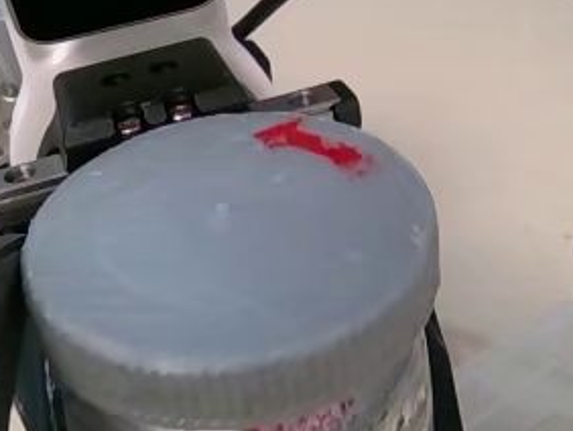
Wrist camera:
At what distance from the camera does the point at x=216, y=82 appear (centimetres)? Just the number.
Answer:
16.0
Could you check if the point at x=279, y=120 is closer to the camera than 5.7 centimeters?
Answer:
no
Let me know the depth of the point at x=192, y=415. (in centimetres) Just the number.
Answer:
8.0
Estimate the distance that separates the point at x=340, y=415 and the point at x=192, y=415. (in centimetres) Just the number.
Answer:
1.6
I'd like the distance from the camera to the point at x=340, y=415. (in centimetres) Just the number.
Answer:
8.6
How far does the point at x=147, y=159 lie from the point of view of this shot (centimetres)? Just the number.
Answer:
10.5
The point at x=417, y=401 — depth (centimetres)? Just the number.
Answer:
9.9
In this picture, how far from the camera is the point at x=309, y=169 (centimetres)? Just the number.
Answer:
9.9
